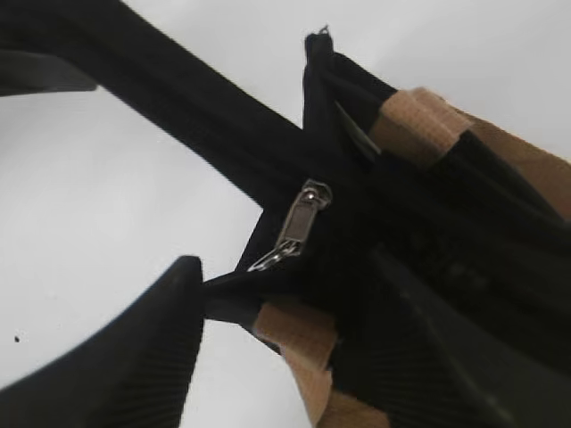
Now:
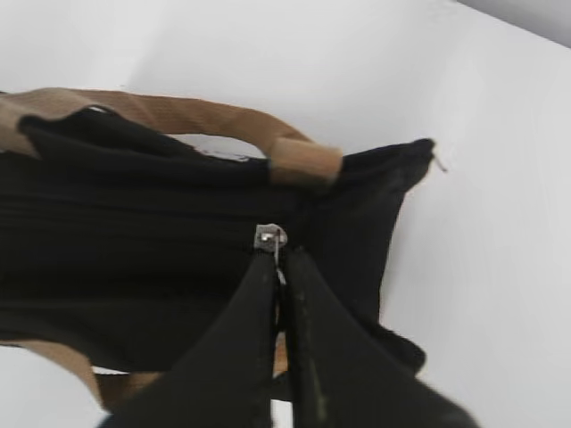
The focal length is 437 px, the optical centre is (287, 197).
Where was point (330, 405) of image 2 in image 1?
on the gripper
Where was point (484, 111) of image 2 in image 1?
out of view
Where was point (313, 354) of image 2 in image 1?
on the gripper
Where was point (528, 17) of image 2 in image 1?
out of view
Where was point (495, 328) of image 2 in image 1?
out of view
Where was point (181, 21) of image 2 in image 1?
[469, 22]
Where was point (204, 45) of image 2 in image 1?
[488, 54]
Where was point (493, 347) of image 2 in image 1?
out of view
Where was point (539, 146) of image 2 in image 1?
out of view
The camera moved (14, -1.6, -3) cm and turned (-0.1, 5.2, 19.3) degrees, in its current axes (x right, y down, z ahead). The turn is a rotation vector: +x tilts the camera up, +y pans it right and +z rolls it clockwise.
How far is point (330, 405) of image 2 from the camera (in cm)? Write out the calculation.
Match in image 1: it moves with the camera, so can't triangulate
Estimated depth ≈ 5.8 cm
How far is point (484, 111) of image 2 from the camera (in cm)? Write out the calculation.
Match in image 1: out of view, so can't triangulate
Estimated depth ≈ 32.5 cm
